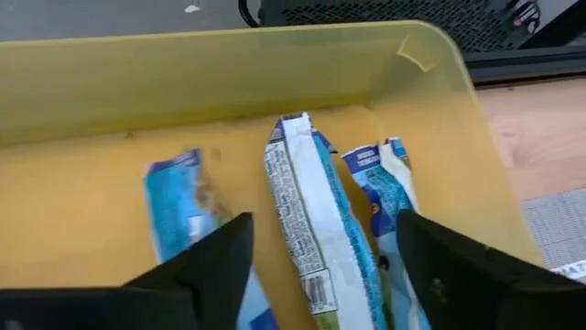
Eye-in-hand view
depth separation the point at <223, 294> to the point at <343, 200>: 2.7 inches
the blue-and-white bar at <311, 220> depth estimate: 5.5 inches
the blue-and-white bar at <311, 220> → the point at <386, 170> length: 1.8 inches
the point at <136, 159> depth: 6.1 inches
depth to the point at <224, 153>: 6.5 inches
